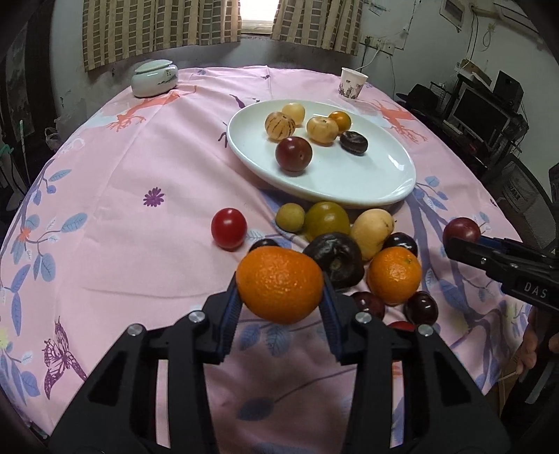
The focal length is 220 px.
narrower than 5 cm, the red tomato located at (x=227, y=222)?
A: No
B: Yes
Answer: B: Yes
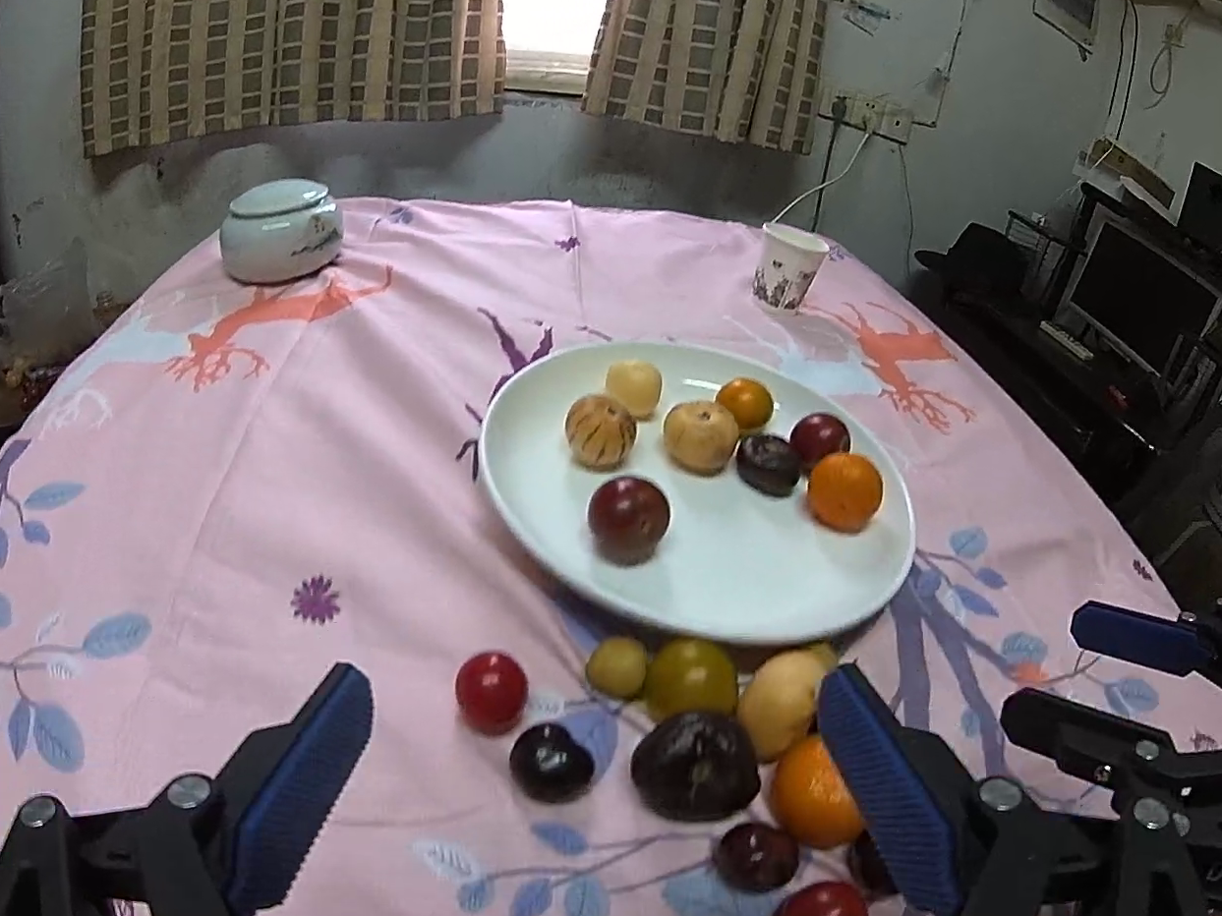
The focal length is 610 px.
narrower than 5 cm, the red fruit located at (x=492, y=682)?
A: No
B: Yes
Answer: B: Yes
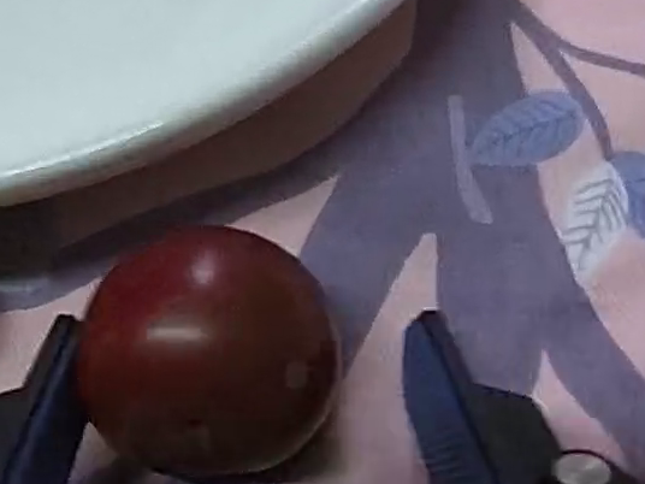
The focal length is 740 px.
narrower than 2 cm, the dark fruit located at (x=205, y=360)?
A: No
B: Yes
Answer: A: No
